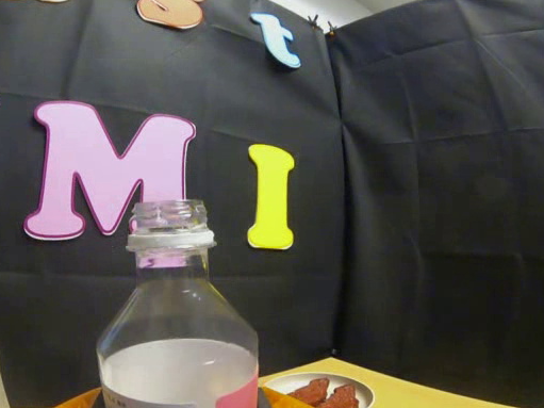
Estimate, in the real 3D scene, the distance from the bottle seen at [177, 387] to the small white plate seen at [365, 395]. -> 55.7 cm
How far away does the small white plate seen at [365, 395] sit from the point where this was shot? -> 50.6 cm
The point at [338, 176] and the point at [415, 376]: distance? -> 79.8 cm
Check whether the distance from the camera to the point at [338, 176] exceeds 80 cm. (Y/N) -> Y
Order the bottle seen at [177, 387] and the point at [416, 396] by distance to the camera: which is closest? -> The bottle seen at [177, 387]
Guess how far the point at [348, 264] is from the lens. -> 112.3 cm
